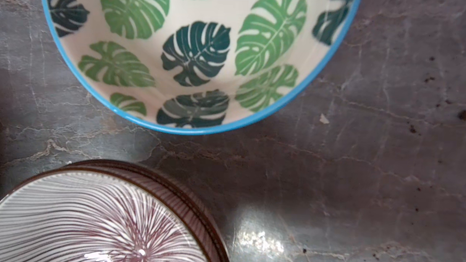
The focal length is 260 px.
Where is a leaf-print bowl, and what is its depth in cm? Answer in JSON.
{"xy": [199, 11], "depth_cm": 13.7}
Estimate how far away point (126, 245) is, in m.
0.148
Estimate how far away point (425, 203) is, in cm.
15.1
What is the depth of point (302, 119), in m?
0.156
